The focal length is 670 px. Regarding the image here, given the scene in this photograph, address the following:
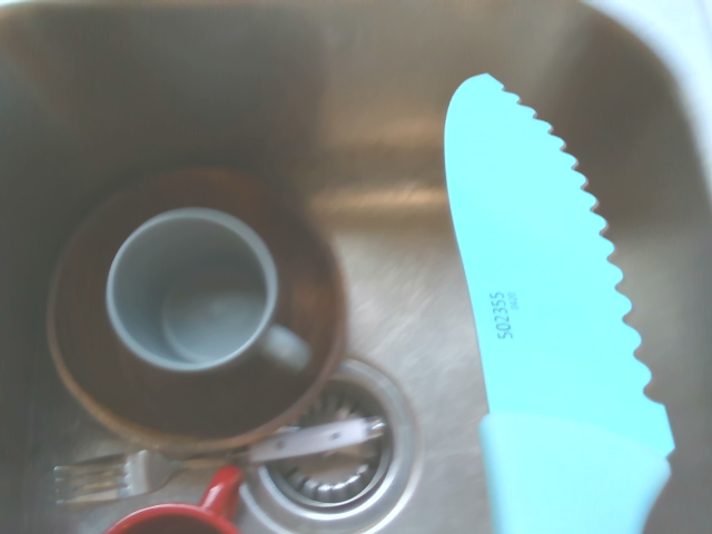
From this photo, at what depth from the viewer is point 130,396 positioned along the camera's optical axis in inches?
16.21

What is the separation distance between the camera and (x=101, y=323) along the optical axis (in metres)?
0.422

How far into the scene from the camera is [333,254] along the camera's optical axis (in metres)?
0.425

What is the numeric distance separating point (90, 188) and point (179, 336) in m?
0.126

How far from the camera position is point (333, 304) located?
0.419m

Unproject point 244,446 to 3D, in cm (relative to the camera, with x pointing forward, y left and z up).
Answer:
(43.3, 7.2, -11.9)

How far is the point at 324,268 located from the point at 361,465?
131 millimetres

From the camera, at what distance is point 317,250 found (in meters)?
0.429

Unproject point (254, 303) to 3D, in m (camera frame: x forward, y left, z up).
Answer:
(0.428, 0.066, -0.027)

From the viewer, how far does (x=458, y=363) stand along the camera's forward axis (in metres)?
0.457

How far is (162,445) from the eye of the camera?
0.399 meters

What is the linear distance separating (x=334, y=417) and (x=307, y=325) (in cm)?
7.0

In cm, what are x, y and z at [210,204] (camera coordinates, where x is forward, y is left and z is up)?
(44.4, 9.6, 3.7)

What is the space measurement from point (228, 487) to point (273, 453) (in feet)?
0.126

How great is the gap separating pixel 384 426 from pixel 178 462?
13.4 centimetres

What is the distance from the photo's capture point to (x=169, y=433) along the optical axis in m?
0.403

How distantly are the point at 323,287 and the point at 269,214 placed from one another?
0.200 ft

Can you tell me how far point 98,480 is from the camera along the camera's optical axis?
1.416 feet
